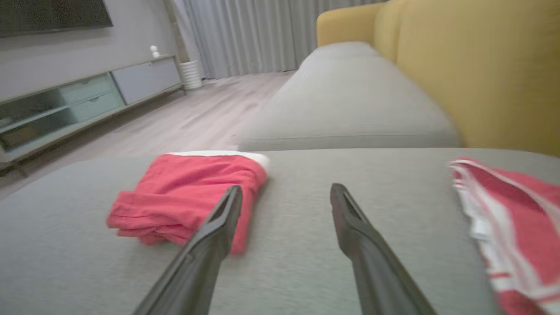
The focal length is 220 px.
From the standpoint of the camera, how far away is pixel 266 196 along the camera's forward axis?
0.944 ft

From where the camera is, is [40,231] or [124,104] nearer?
[40,231]

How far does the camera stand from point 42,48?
1.840 meters

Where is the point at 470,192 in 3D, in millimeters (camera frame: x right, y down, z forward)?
(193, 36, 215)

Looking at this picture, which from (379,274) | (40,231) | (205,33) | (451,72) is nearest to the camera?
(379,274)

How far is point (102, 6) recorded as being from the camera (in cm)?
226.7

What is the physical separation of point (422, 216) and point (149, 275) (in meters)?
0.284

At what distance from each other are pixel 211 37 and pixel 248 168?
4.068 metres

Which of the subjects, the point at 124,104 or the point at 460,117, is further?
the point at 124,104

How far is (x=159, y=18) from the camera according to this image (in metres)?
3.028

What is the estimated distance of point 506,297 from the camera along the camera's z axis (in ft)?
0.437

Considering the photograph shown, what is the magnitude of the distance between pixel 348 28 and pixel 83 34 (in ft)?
8.667

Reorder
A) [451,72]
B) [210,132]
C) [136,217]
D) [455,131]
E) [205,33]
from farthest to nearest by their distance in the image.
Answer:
[205,33] → [210,132] → [451,72] → [455,131] → [136,217]

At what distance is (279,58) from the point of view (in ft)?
11.903

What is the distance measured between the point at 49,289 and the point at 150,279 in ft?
0.395

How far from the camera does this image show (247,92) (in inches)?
105.20

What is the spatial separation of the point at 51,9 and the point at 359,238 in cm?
292.3

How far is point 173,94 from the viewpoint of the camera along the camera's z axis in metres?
3.243

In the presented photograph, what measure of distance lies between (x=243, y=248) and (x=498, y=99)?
54.9cm

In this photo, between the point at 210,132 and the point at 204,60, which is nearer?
the point at 210,132

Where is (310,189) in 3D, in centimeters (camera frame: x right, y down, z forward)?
(4.0, 4.2, 28.8)

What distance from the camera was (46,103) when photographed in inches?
65.92

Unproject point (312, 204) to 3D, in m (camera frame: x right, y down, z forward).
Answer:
(0.039, 0.057, 0.261)
